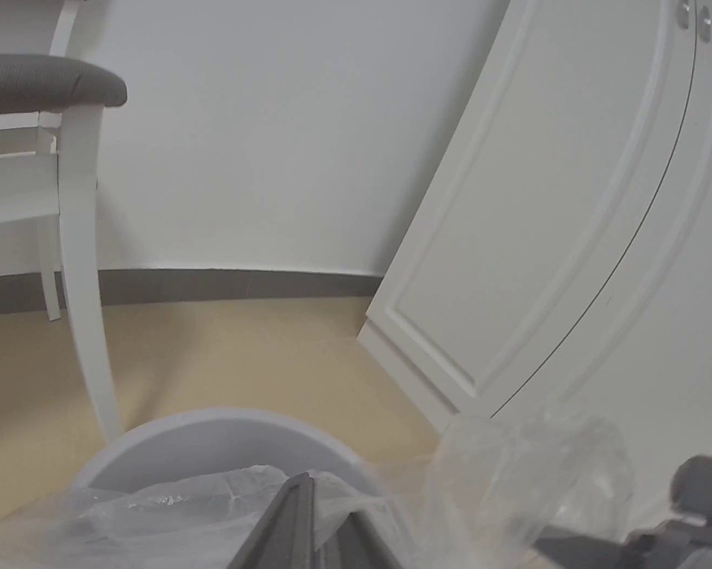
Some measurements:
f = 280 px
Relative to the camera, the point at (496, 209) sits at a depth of 0.521 meters.
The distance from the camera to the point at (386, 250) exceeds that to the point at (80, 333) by 0.857 meters.
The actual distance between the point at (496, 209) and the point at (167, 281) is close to 0.717 meters.
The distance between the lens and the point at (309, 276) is 0.857 meters.
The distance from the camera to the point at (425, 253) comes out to 0.634 meters.
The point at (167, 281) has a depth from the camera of 0.566 meters.
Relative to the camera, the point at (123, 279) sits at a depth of 0.489 meters.
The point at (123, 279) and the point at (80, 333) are 0.431 meters apart.
